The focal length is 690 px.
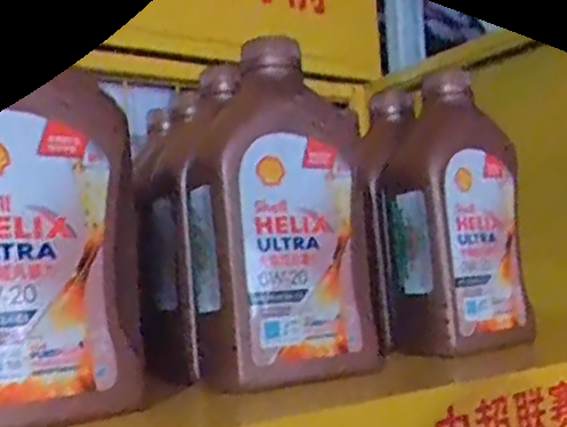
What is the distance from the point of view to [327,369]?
1.371 feet

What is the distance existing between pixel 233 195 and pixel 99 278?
0.314 feet

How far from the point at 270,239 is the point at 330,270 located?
0.144 feet

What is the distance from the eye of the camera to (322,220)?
1.414ft

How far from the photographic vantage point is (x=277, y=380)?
1.315 ft

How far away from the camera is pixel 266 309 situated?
1.315 ft

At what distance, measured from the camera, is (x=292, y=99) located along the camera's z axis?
1.454 feet

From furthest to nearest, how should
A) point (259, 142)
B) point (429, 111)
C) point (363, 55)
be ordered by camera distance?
point (363, 55) > point (429, 111) > point (259, 142)

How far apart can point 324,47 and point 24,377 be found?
0.711 metres

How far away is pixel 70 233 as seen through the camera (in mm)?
341

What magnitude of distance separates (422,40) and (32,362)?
73.9 cm

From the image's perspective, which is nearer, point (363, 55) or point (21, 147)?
point (21, 147)

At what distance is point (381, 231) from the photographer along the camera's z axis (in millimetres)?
549

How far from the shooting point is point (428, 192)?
0.511 metres

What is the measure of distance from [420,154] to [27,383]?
0.334 meters

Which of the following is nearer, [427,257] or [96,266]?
[96,266]

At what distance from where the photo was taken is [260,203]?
41.1 centimetres

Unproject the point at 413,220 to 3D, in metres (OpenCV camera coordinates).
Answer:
(0.097, 0.006, 0.515)

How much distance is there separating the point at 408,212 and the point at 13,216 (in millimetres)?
295

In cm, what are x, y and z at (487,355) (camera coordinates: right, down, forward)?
(15.3, 10.6, 51.4)

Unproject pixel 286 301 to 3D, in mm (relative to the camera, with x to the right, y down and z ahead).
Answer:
(2, 53, 409)

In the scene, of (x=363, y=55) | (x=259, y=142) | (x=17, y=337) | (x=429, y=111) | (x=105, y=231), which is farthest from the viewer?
(x=363, y=55)

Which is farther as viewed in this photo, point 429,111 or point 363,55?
point 363,55
